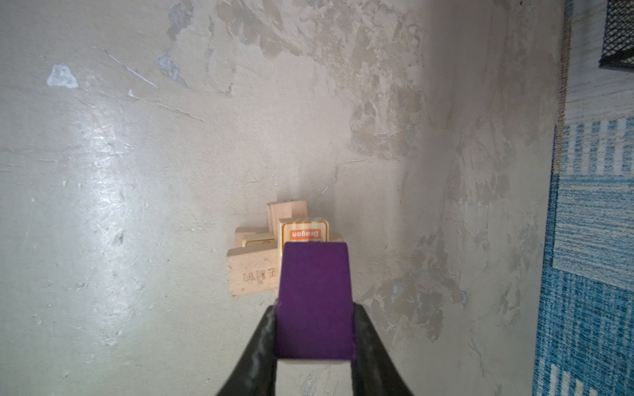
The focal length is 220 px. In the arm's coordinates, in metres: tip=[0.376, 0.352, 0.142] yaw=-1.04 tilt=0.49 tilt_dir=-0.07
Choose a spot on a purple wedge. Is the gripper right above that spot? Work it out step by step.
Purple wedge: pixel (314, 301)
Spot straight below the gripper: (310, 322)
Offset right in the image ≈ 0.000 m
Offset up in the image ≈ 0.012 m
Image right, in the arm's axes = (cos(yaw), sin(yaw)) = (cos(-1.04), sin(-1.04)) = (0.506, -0.862)
Image up, in the arm's axes = (-sin(yaw), cos(yaw)) = (0.862, 0.506)
Move = offset right × image right + offset up × image up = 0.000 × (0.506, -0.862) + 0.012 × (0.862, 0.506) = (0.010, 0.006) m
New position = tip + move = (0.376, 0.352) + (0.010, 0.006) = (0.386, 0.358) m
Length of the move = √(0.010² + 0.006²) = 0.012 m
Lined up (within 0.02 m)? 0.012 < 0.02, so yes
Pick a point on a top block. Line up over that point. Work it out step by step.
Top block: pixel (304, 233)
Spot straight below the gripper: (310, 322)
Offset right in the image ≈ 0.007 m (measured parallel to the ground, though from here the point appears left of the landing spot)
Offset up in the image ≈ 0.028 m
Image right, in the arm's axes = (cos(yaw), sin(yaw)) = (cos(-1.04), sin(-1.04)) = (0.506, -0.862)
Image up, in the arm's axes = (-sin(yaw), cos(yaw)) = (0.862, 0.506)
Move = offset right × image right + offset up × image up = 0.007 × (0.506, -0.862) + 0.028 × (0.862, 0.506) = (0.028, 0.008) m
New position = tip + move = (0.376, 0.352) + (0.028, 0.008) = (0.404, 0.360) m
Length of the move = √(0.028² + 0.008²) = 0.029 m
Lined up to begin with (within 0.02 m)? 0.029 ≥ 0.02, so no
